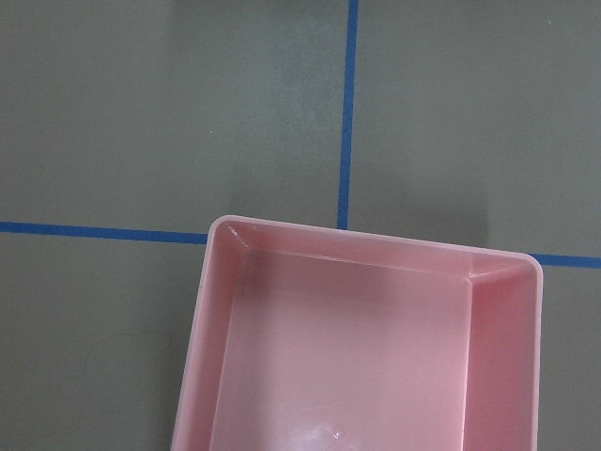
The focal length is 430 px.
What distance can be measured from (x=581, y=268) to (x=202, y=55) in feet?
1.430

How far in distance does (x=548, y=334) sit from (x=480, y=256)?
15.0cm

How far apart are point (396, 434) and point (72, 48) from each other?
19.73 inches

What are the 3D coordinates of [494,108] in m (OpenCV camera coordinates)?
(0.199, -0.119, 0.448)

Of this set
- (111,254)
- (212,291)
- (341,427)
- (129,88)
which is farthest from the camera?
(129,88)

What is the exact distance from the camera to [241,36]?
0.460 m

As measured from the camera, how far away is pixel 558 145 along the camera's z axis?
0.441 meters

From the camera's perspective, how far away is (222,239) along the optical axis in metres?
0.341

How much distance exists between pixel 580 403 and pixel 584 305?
0.293ft

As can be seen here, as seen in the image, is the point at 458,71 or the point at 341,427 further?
the point at 458,71

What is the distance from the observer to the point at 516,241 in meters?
0.423

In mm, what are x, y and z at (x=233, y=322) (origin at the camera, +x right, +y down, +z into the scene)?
(-64, 92, 407)

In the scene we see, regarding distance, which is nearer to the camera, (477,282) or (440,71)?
(477,282)

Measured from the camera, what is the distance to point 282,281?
0.413 m

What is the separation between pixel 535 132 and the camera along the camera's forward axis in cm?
44.3

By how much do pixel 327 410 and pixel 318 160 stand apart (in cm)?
23.7

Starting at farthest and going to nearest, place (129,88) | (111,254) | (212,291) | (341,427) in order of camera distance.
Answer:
(129,88)
(111,254)
(341,427)
(212,291)

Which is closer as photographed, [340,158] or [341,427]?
[341,427]

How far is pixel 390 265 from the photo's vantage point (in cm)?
41.4

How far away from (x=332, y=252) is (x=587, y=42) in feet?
1.181

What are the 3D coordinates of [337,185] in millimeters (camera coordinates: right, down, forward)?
(36, -38, 432)

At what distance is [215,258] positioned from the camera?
1.090ft

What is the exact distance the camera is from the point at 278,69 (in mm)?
453
